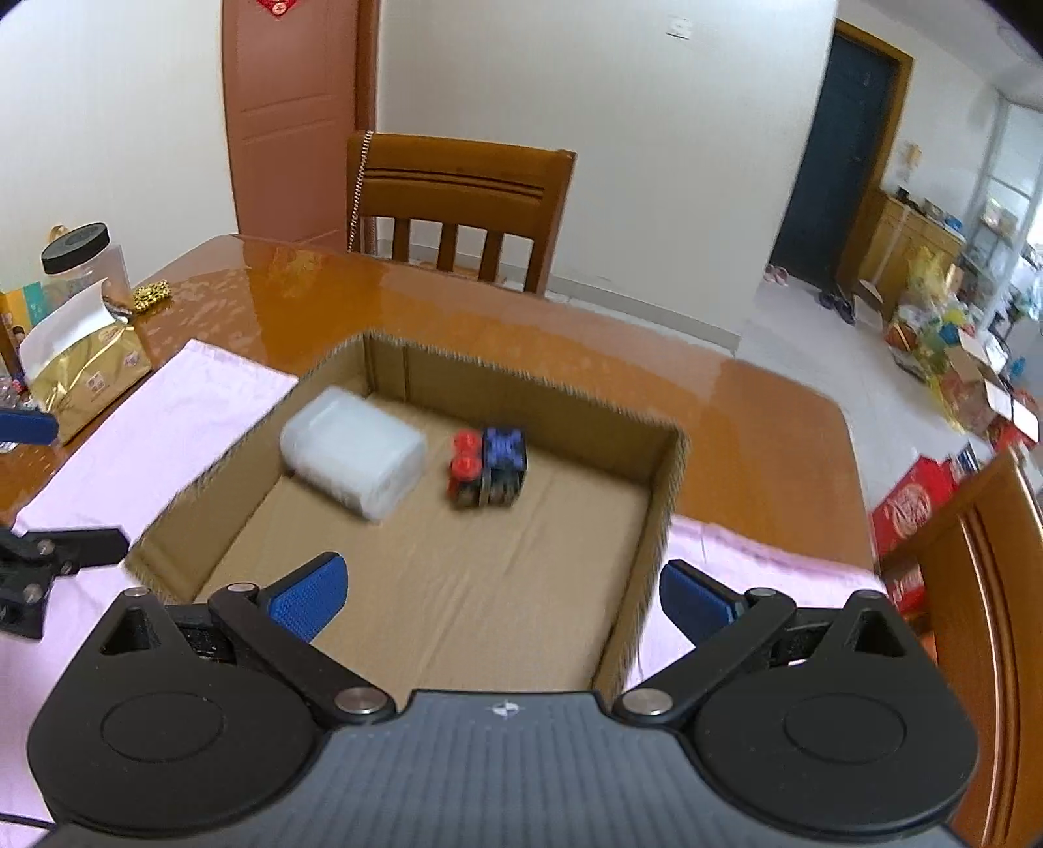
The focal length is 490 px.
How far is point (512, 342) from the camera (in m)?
0.481
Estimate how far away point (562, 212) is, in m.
0.697
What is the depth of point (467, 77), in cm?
152.6
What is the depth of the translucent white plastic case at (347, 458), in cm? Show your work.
Actual span ~ 6.6 cm
Endpoints: (325, 494), (379, 408)
Apparent span = sqrt((379 - 325)**2 + (494 - 408)**2) = 102 px
Distance = focal length * actual span / apparent span = 490 * 6.6 / 102 = 31.7 cm
